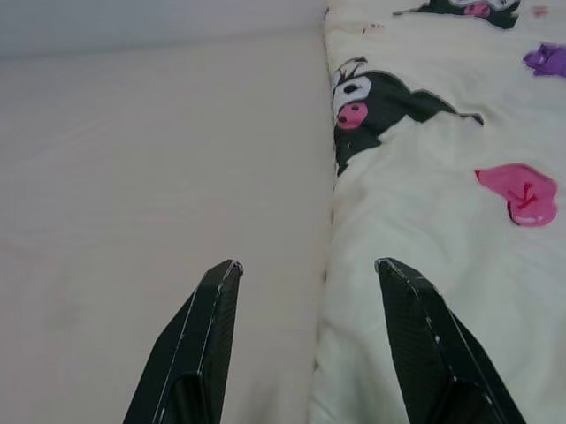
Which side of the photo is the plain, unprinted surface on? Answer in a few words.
On the left side
How far are the spot at pixel (265, 17) and the spot at pixel (545, 69) from each other? (Unit: inches) No need to be exact.
24
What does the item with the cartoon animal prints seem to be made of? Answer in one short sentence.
It seems to be made of soft fabric.
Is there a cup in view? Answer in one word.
No
distance camera the spot at pixel (265, 17)
(Unit: inches) No need to be exact.
33
The spot at pixel (538, 405) and the spot at (424, 221): which of them is farther from the lens?
spot at (424, 221)
